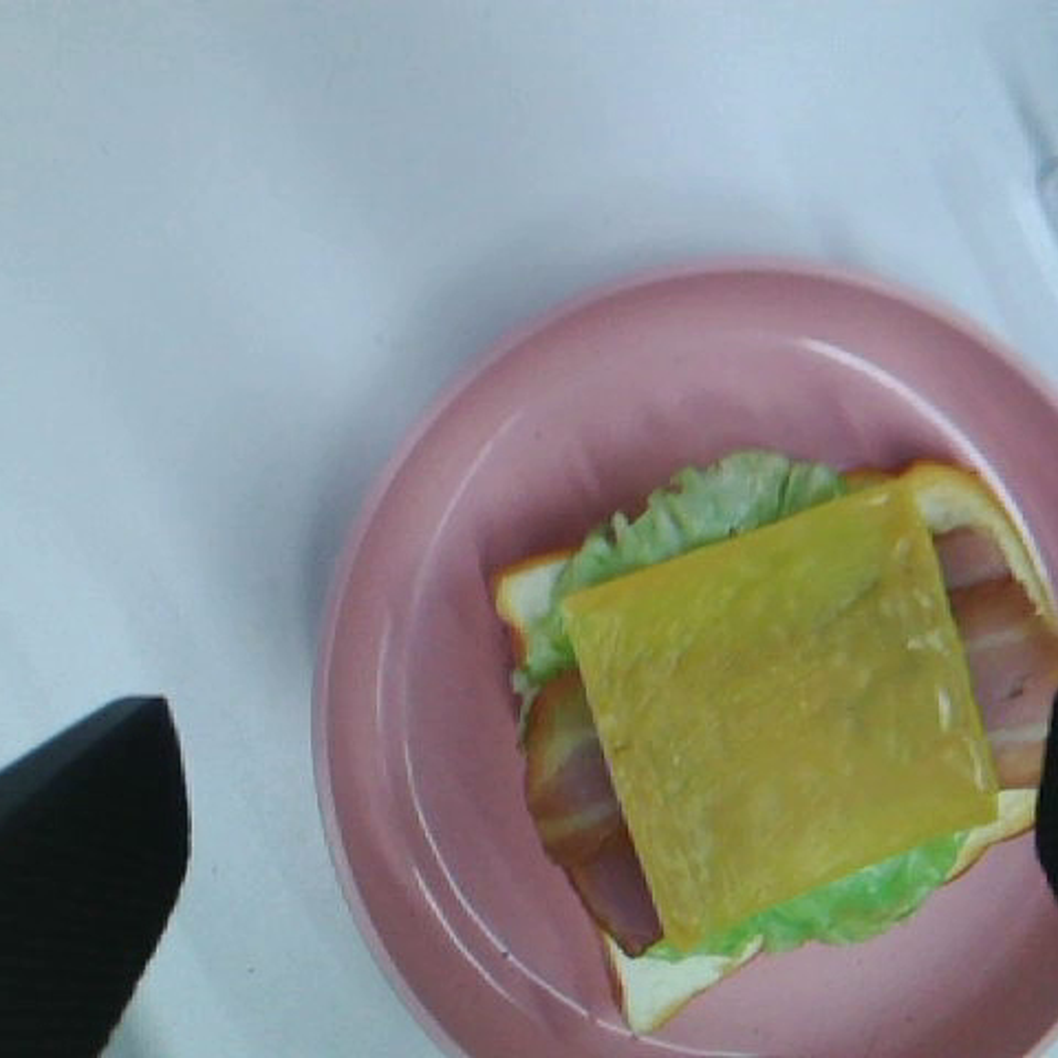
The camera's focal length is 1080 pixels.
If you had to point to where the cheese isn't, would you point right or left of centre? left
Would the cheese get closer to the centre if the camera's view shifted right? yes
